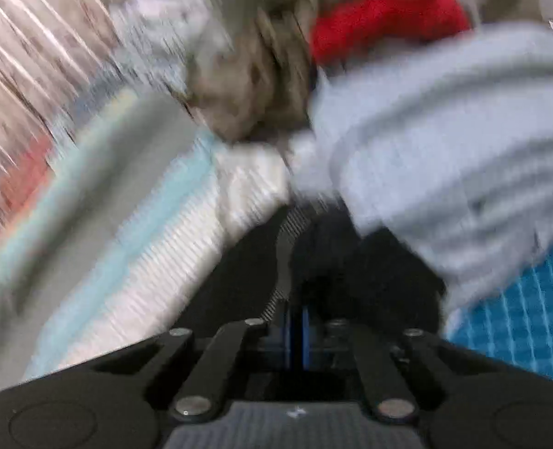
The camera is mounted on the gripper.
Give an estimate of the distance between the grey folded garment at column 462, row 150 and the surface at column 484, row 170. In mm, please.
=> 17 millimeters.
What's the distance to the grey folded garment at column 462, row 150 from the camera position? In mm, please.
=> 170 millimeters.
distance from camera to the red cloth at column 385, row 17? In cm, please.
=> 27 centimeters.
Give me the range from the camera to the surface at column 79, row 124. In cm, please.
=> 72 centimeters.
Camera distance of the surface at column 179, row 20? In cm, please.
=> 65 centimeters.
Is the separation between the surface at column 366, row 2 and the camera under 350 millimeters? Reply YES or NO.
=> YES.
